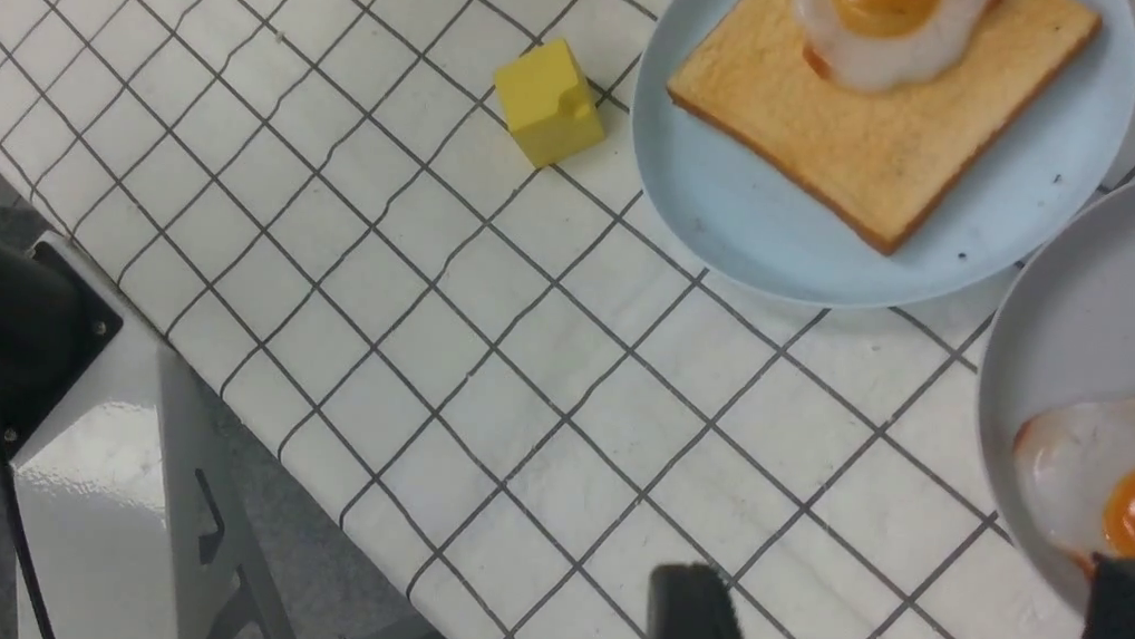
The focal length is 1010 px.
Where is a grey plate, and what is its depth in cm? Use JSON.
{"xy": [1088, 337], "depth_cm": 36.2}
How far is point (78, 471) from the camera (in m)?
0.52
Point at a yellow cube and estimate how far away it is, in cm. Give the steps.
Pixel: (544, 92)
Opposite edges: (525, 55), (569, 154)
Size in pixels = sqrt((569 - 525)^2 + (154 - 55)^2) = 108 px
True size: about 4.6 cm
Depth = focal length * true size / size in pixels = 1010 * 4.6 / 108 = 43.0 cm
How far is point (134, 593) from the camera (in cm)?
52.1
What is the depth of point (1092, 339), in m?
0.36
